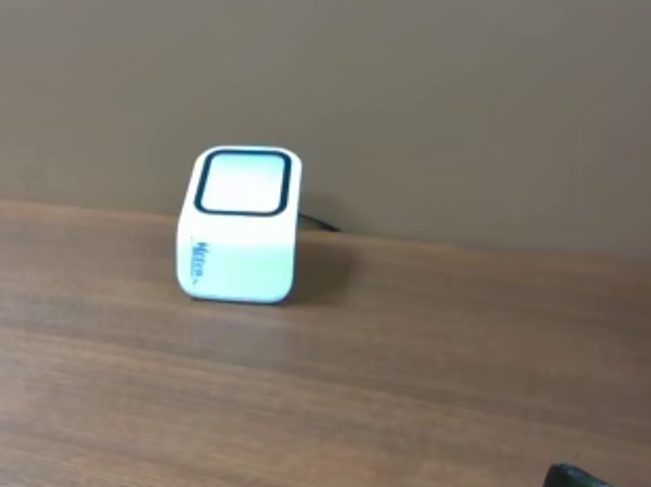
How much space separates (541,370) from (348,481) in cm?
17.0

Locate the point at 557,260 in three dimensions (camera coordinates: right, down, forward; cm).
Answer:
(19.4, 1.4, 62.0)

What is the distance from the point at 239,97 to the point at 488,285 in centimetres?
26.9

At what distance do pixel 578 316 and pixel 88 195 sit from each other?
467mm

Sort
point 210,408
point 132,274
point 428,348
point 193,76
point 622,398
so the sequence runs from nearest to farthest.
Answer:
point 210,408 < point 622,398 < point 428,348 < point 132,274 < point 193,76

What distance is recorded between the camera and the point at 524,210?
24.50 inches

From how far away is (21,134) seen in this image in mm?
665

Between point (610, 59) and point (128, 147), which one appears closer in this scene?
point (610, 59)

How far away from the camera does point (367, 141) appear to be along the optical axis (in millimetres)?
616

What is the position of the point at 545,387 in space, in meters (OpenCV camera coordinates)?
(0.134, 0.090, 0.450)

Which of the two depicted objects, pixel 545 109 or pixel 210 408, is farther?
pixel 545 109

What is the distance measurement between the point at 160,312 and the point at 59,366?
9.3 centimetres

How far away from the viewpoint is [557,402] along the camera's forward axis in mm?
438

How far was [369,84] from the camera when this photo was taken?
594 mm

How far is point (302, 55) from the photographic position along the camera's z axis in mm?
592

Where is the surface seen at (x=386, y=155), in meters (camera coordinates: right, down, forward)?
(0.051, -0.078, 0.619)

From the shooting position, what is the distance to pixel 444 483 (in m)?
0.365

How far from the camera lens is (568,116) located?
1.912 feet

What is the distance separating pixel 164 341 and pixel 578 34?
0.390 m

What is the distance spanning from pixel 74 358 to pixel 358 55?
0.340 metres

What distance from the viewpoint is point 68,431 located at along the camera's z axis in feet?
1.230

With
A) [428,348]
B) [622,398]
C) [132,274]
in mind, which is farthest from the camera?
[132,274]

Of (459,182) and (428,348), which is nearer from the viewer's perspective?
(428,348)
